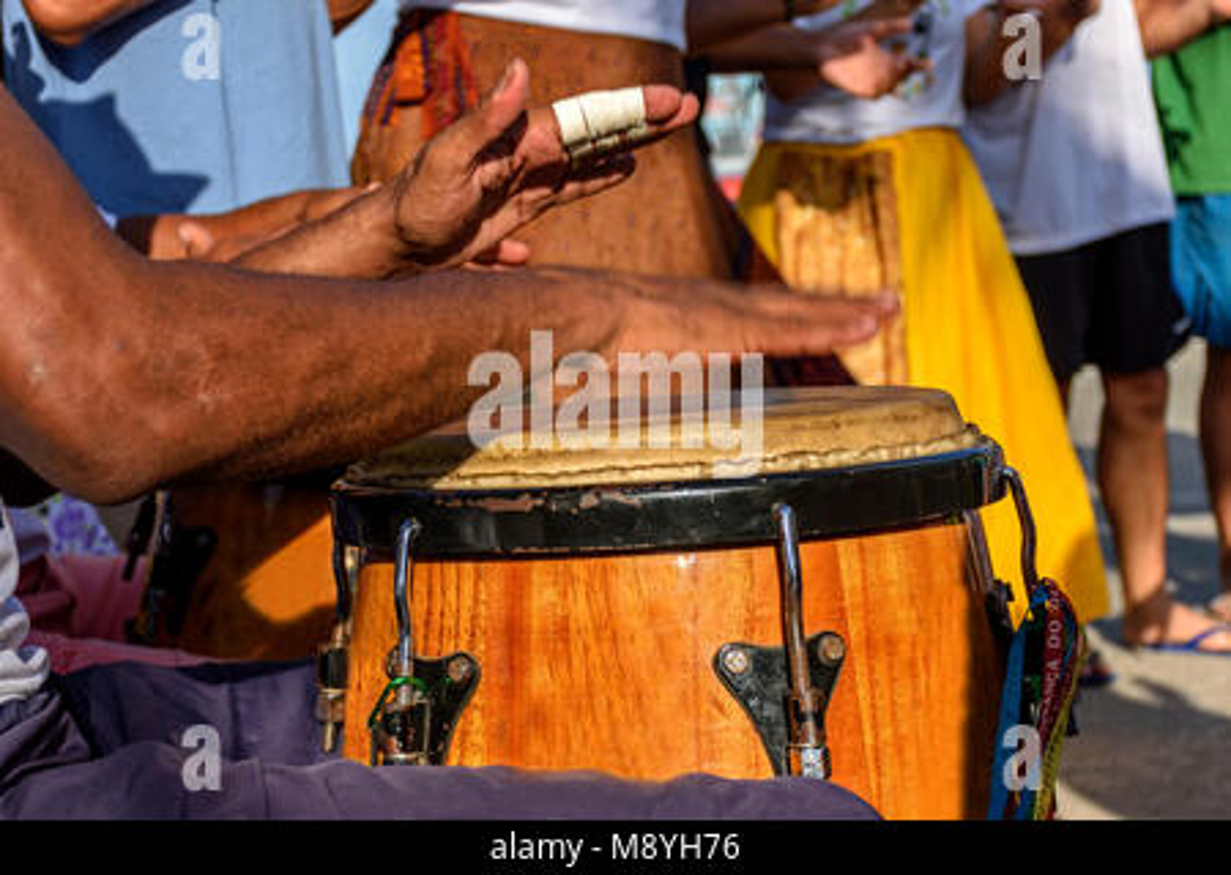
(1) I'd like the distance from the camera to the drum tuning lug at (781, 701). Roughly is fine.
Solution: 119 centimetres, roughly.
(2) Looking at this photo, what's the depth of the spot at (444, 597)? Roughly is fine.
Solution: It's about 123 centimetres away.
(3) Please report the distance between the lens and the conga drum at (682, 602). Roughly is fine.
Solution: I'd estimate 120 centimetres.
